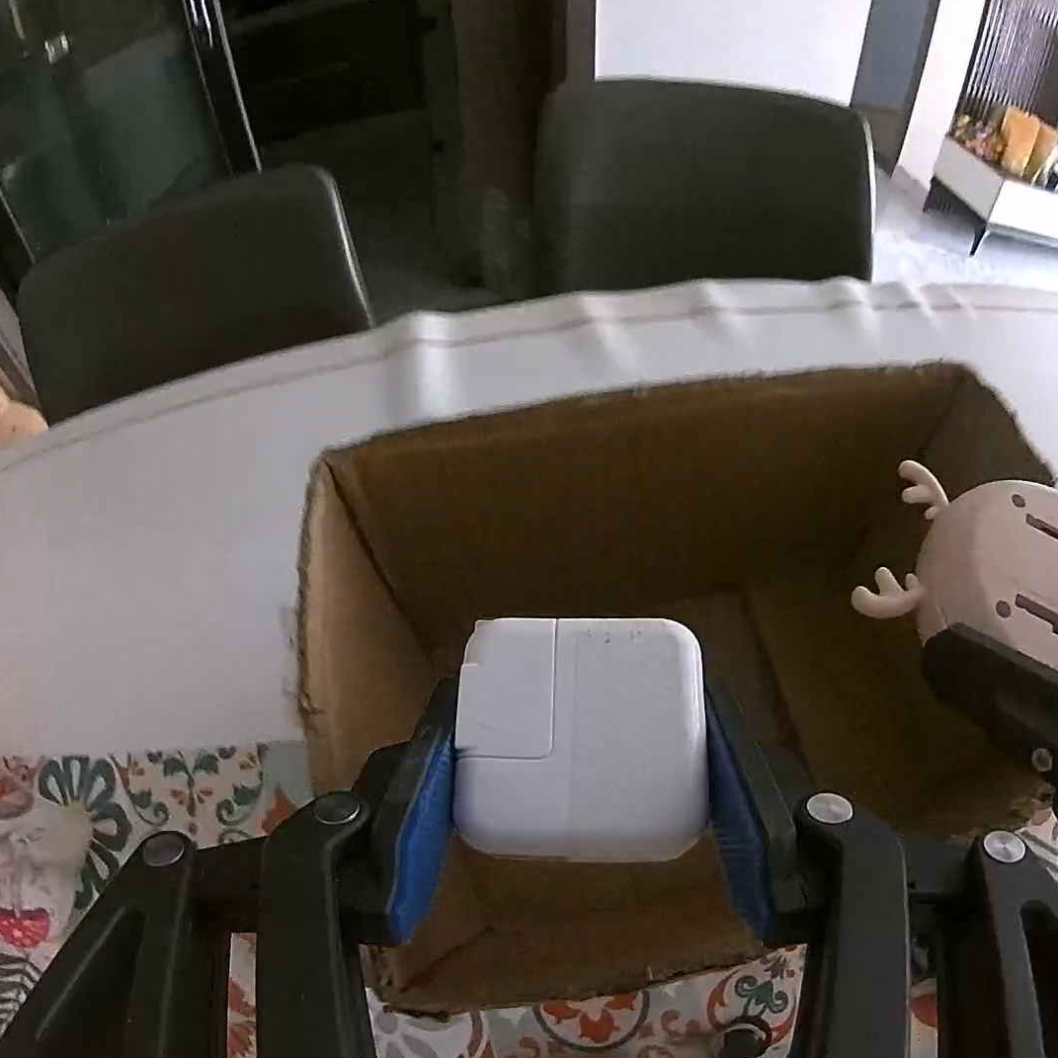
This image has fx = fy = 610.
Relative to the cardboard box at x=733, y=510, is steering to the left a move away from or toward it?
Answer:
away from
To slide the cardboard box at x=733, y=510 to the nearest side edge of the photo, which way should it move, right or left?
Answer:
right
